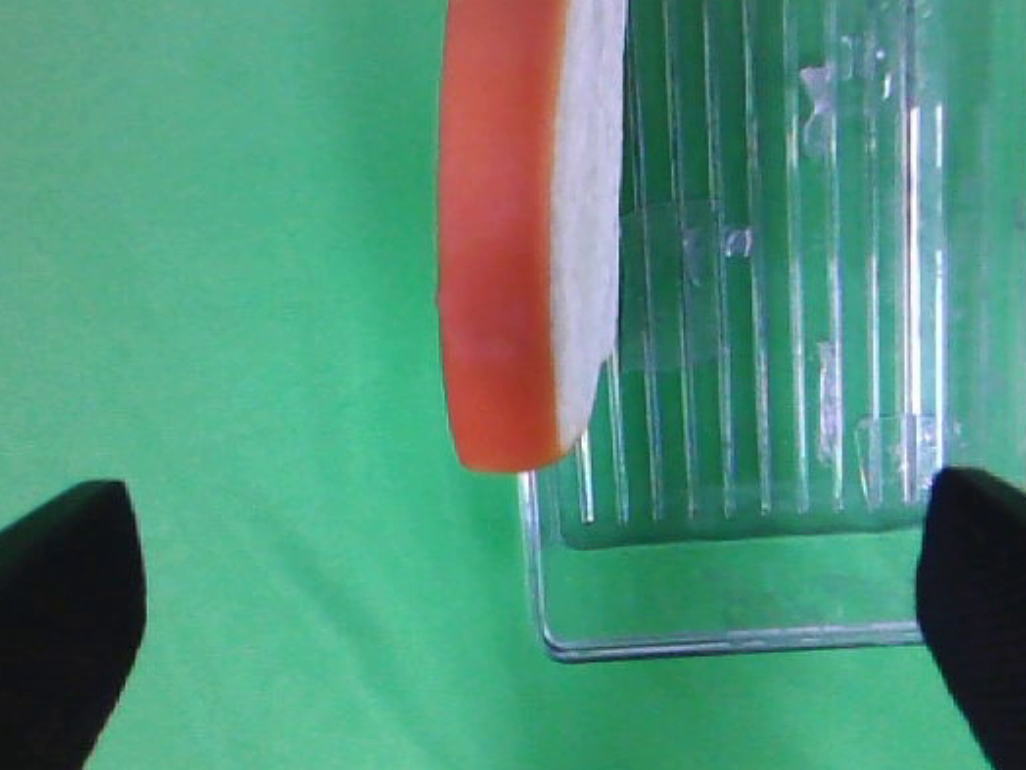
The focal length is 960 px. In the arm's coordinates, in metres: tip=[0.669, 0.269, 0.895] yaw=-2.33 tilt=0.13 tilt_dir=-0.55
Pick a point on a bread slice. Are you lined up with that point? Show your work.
Bread slice: pixel (537, 2)
Where the gripper would land: (531, 458)
Offset right in the image ≈ 0.000 m
Offset up in the image ≈ 0.066 m
Image right, in the arm's axes = (cos(yaw), sin(yaw)) = (cos(-2.33), sin(-2.33)) = (-0.688, -0.725)
Image up, in the arm's axes = (-sin(yaw), cos(yaw)) = (0.725, -0.688)
Move = offset right · image right + offset up · image up = 0.000 · (-0.688, -0.725) + 0.066 · (0.725, -0.688) = (0.048, -0.045) m
Goal = tip + move = (0.669, 0.269) + (0.048, -0.045) = (0.717, 0.224) m
Length of the move = √(0.048² + (-0.045)²) = 0.066 m
Lined up (within 0.02 m)? 0.066 ≥ 0.02, so no
